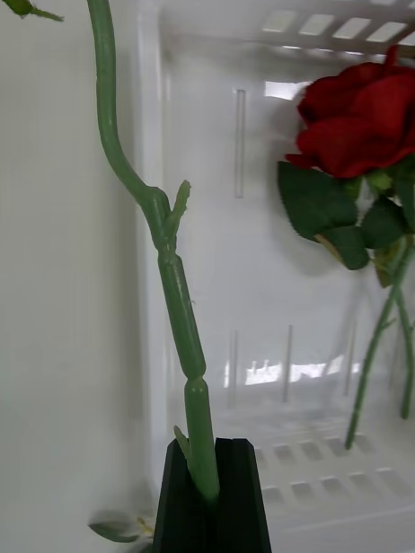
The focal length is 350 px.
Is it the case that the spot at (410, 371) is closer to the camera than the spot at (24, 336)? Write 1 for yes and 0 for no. 0
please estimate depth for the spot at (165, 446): The depth is 26.5 cm.
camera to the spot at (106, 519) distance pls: The depth is 31.6 cm.
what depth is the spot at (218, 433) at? Maybe 31.5 cm.
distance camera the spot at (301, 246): It's roughly 28.8 cm from the lens.
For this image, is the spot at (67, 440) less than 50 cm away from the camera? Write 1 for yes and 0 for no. 1
